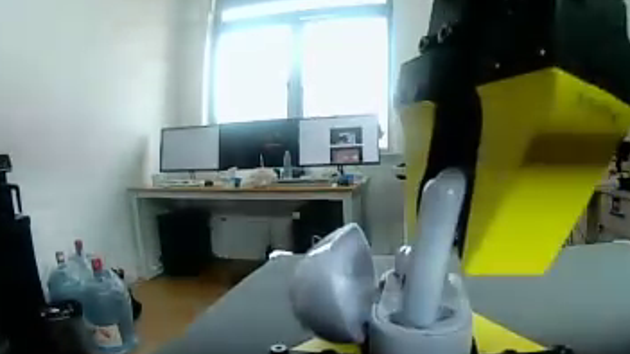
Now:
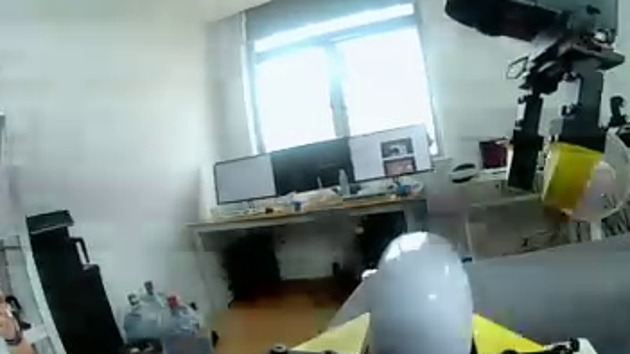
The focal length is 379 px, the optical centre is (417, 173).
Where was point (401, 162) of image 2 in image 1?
[348, 151]
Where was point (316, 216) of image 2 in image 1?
[255, 195]
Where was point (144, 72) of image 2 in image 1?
[107, 24]
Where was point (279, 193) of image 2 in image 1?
[221, 167]
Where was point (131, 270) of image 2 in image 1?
[63, 227]
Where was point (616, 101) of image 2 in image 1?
hidden
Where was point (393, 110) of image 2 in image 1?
[349, 98]
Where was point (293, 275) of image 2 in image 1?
[225, 254]
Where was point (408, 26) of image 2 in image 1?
[378, 15]
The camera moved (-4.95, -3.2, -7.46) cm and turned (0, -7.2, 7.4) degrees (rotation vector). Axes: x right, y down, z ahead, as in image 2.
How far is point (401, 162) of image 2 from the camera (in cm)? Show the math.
Match in image 1: (348, 151)
Lens distortion: small
With the camera's turn undone = (348, 151) rotated by (0, 7.2, -7.4) degrees = (394, 157)
Disparity in x = 394 − 401 = -7 px, too small to triangulate
Depth by eye ≈ 260.9 cm
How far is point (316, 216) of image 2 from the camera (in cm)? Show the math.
Match in image 1: (255, 195)
Lens distortion: too large to triangulate
Depth by eye ≈ 221.0 cm
